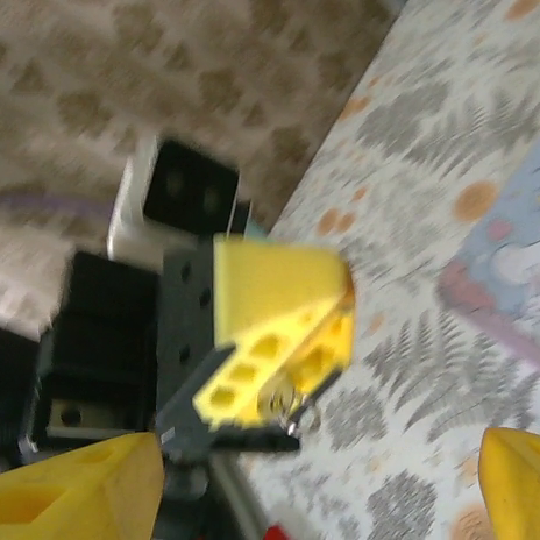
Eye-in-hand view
1. distance left right from fingers to the key near [281, 400]? (in centimetres)
left by 1.2cm
